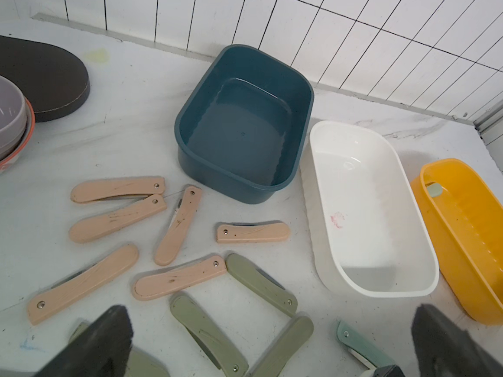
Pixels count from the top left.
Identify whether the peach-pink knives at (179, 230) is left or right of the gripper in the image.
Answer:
left
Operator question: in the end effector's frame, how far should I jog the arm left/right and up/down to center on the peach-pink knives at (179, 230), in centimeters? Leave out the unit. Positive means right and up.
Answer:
-9.9, -14.1
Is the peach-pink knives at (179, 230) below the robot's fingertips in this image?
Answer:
no
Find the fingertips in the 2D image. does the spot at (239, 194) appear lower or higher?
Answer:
higher
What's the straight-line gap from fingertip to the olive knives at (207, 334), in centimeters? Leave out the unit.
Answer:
24.2
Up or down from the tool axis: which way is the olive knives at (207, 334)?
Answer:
down
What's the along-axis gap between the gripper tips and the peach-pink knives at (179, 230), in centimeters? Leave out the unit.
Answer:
20.4
